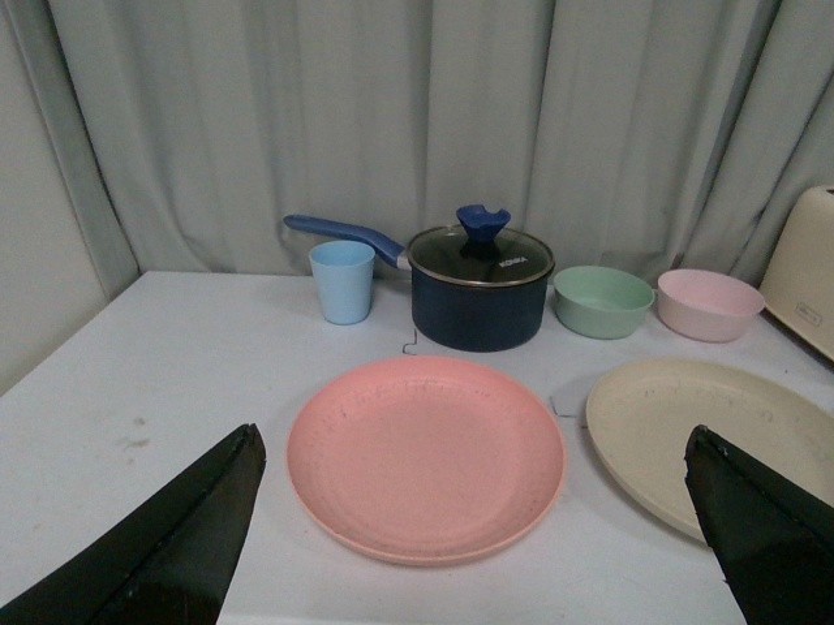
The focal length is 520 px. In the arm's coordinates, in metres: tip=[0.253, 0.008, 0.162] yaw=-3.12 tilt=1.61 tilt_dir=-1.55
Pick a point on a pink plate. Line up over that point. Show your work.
Pink plate: pixel (426, 458)
Where the gripper would land: below the image
Gap right in the image ≈ 0.010 m
Gap up in the image ≈ 0.255 m
Image right, in the arm's axes = (cos(yaw), sin(yaw)) = (cos(-3.12), sin(-3.12)) = (-1.000, -0.022)
Image up, in the arm's axes = (-sin(yaw), cos(yaw)) = (0.022, -1.000)
Move = gap right × image right + gap up × image up = 0.010 × (-1.000, -0.022) + 0.255 × (0.022, -1.000) = (-0.004, -0.255) m
Target = tip + move = (0.253, 0.008) + (-0.004, -0.255) = (0.249, -0.247) m
Length of the move = √((-0.004)² + (-0.255)²) = 0.255 m
Already lined up (within 0.02 m)? 0.255 ≥ 0.02, so no
